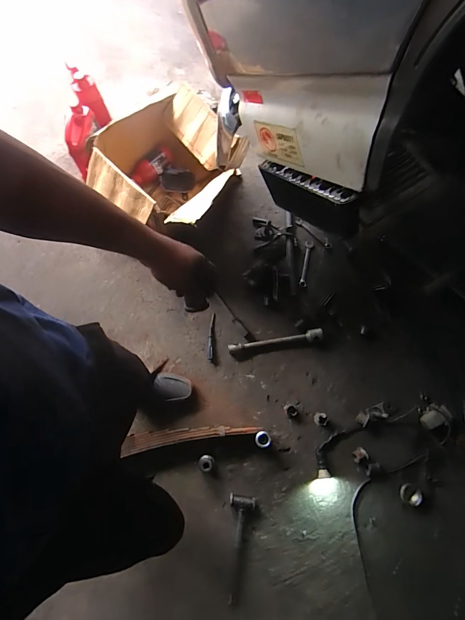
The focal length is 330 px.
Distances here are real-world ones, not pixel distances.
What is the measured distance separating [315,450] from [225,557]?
52.0 centimetres

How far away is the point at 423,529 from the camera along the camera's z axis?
4.055 feet

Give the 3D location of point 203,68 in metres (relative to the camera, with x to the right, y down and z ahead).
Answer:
(-0.154, -1.290, 1.745)

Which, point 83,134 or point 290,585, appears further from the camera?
point 83,134

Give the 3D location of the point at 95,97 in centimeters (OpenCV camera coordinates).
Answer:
(-59.0, -91.6, 140.6)

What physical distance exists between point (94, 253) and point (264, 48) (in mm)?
1043

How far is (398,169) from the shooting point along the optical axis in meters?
1.644

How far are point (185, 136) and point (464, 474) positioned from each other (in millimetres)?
1787

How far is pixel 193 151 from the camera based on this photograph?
1.385m

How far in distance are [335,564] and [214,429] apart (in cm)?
68.1

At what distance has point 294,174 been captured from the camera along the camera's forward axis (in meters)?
0.833

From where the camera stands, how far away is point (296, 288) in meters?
1.455

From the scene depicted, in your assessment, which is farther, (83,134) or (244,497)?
(83,134)

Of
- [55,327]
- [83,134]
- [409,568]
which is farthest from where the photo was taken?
[83,134]

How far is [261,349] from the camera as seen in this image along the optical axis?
1.403 meters

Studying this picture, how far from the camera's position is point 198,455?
1.303m

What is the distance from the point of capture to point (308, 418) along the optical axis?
1341 millimetres

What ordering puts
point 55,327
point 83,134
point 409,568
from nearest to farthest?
1. point 55,327
2. point 409,568
3. point 83,134

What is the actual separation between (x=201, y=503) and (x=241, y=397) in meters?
0.430

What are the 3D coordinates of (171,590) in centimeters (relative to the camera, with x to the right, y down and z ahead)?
(-22.6, 103.3, 120.5)

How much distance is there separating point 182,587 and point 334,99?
61.88 inches

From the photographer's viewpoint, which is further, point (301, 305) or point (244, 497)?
point (301, 305)

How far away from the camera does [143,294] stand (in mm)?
1466
